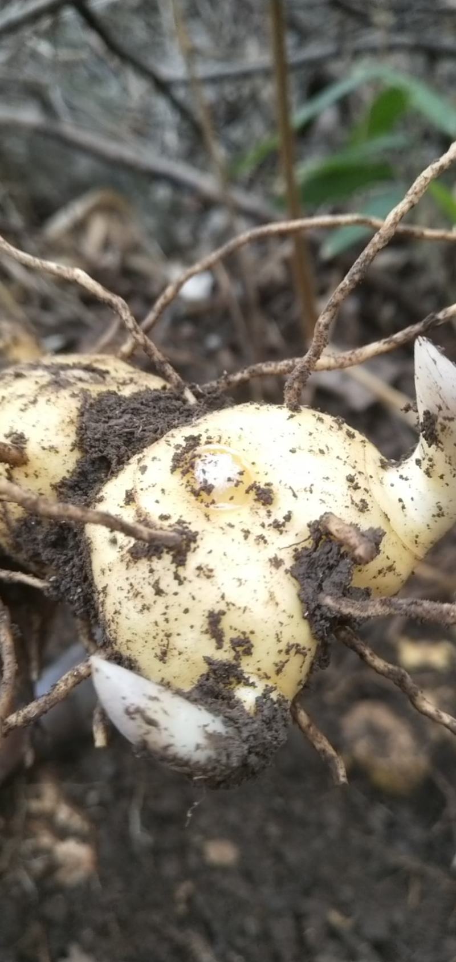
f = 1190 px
**For a 2cm opening, is the pointed white bud at x=166, y=722 narrow enough? True or false?**
True.

**How big is the pointed white bud at x=166, y=722 along its longest side (centimetres)?**
Tip to tip, the pointed white bud at x=166, y=722 measures about 2.4cm.

**what depth is the pointed white bud at x=166, y=722 at
[centimetres]**
From where the picture was taken, the pointed white bud at x=166, y=722 is about 16.6cm away.

